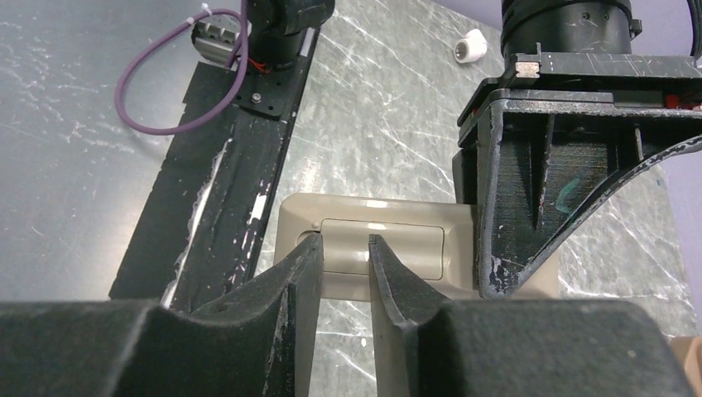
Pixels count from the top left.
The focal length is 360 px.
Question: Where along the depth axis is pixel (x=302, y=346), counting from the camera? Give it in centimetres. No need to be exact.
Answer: From the lens, pixel (x=302, y=346) is about 11 centimetres away.

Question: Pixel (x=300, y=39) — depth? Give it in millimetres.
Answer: Looking through the camera, pixel (x=300, y=39) is about 465 millimetres away.

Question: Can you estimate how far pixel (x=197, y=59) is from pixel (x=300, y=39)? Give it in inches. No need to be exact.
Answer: Straight-line distance, pixel (x=300, y=39) to pixel (x=197, y=59): 5 inches.

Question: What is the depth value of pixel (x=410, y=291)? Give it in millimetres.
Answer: Looking through the camera, pixel (x=410, y=291) is about 86 millimetres away.

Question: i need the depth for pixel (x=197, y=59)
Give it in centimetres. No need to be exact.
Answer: The depth of pixel (x=197, y=59) is 45 centimetres.

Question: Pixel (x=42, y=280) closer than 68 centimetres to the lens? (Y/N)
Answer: Y.

